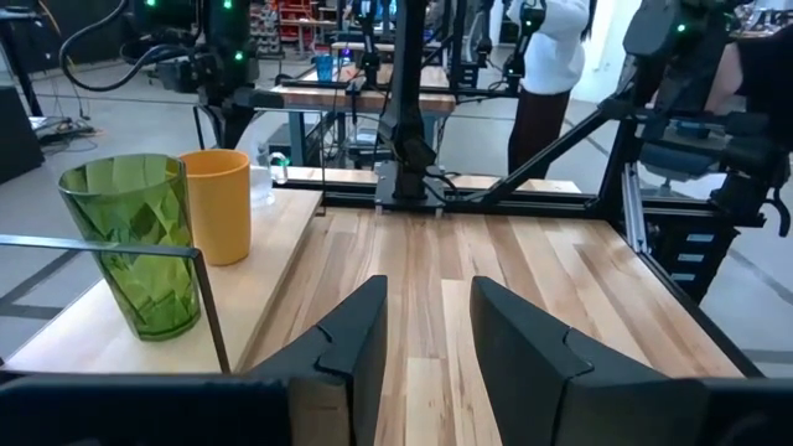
If the camera pans left, will the orange cup drift toward the middle of the frame?
[1] no
[2] yes
Answer:
2
Suppose the image is mirrored so that its top and bottom trade places. Is the orange cup then on the left or right side?
[1] right
[2] left
Answer:
2
In which direction, right or left, would the green tumbler travel across the frame if it were taken away from the middle?
[1] right
[2] left
Answer:
2
Starting from the middle of the photo, should the arm slide right or left to avoid the green tumbler?
[1] right
[2] left
Answer:
1
